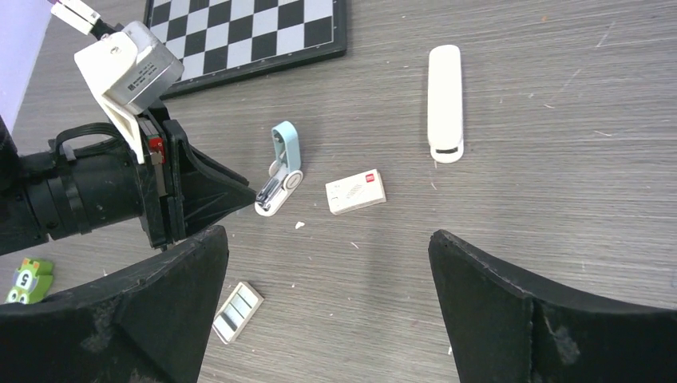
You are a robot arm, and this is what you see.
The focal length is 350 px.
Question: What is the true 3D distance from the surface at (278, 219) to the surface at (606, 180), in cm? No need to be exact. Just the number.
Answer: 30

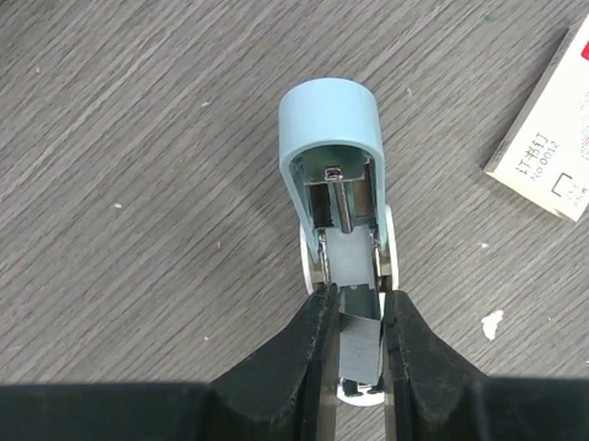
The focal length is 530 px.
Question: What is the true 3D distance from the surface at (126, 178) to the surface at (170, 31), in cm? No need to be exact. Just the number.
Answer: 5

